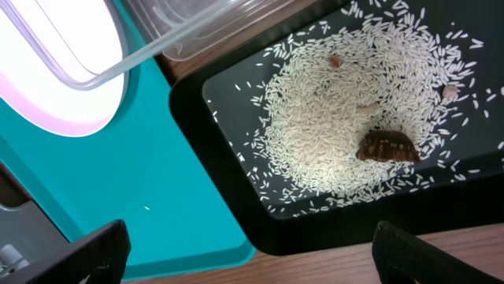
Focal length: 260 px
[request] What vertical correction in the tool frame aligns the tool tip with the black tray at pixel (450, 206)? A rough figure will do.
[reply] 6 cm down
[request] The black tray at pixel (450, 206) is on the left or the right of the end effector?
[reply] right
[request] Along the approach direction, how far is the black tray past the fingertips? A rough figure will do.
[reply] roughly 10 cm
